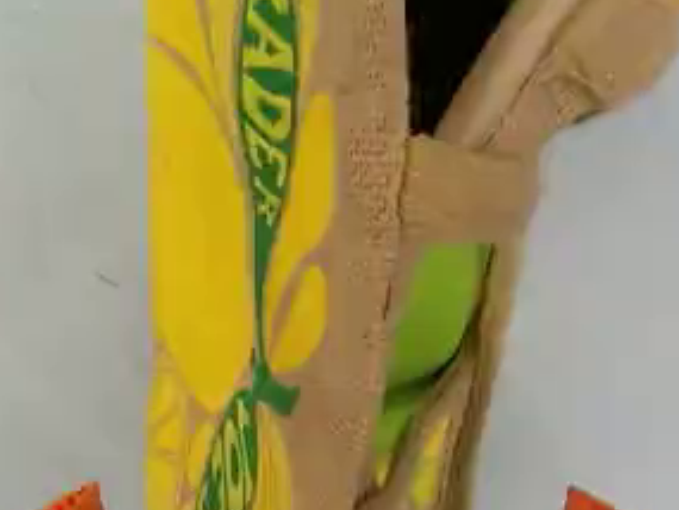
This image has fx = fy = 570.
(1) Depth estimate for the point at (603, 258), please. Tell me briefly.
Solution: Somewhere near 417mm.
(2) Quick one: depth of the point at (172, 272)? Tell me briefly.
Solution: 304mm from the camera.
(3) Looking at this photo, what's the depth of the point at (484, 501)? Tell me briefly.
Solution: 430mm, roughly.
